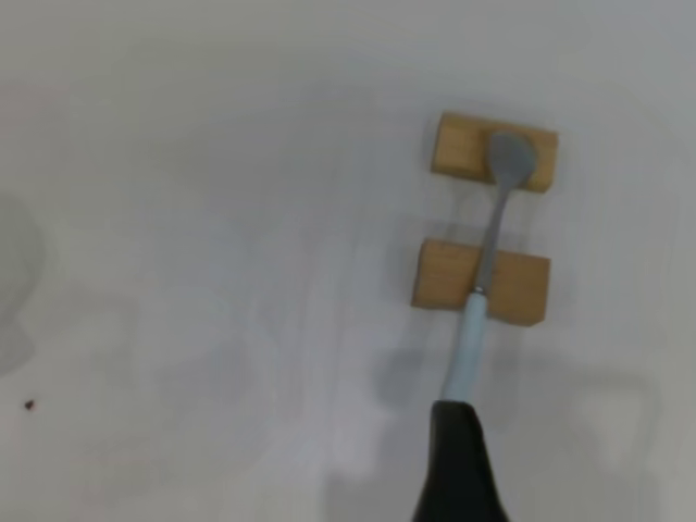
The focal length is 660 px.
the spoon located at <477, 315> distance from lens: 30.4 centimeters
the spoon located at <477, 315> to pixel <412, 327> straight line: 4.8 centimeters
distance camera to pixel <62, 404>: 33.3 centimeters
camera range to pixel <519, 399>: 33.3 centimeters
3D dist pixel <308, 376> to pixel <350, 336>: 3.0 centimeters
pixel <350, 336> observed depth: 34.2 centimeters
more remote of pixel <115, 96> and pixel <426, 285>: pixel <115, 96>
pixel <412, 327> z-depth: 34.3 centimeters
